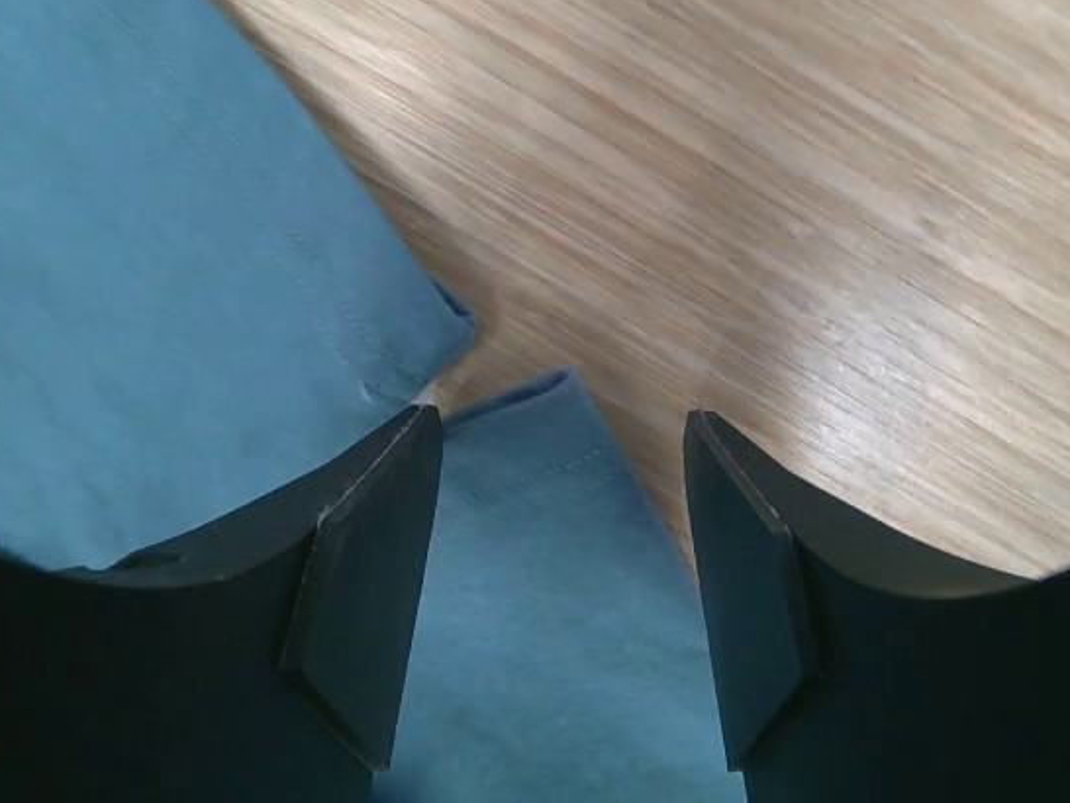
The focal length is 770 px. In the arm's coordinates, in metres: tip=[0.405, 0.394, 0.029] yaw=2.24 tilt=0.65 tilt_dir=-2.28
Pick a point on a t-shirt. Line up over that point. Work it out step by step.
T-shirt: pixel (532, 608)
Where the gripper would land: (560, 416)
Error right in the picture ≈ -0.006 m
Error up in the picture ≈ -0.046 m
Picture right, in the arm's axes = (cos(yaw), sin(yaw)) = (cos(2.24), sin(2.24)) = (-0.620, 0.784)
Picture up, in the arm's axes = (-sin(yaw), cos(yaw)) = (-0.784, -0.620)
Move = error right · picture right + error up · picture up = -0.006 · (-0.620, 0.784) + (-0.046) · (-0.784, -0.620) = (0.040, 0.024) m
Goal = tip + move = (0.405, 0.394) + (0.040, 0.024) = (0.445, 0.418) m
Distance to move = √(0.040² + 0.024²) = 0.047 m
Lined up already (within 0.02 m)? 0.047 ≥ 0.02, so no
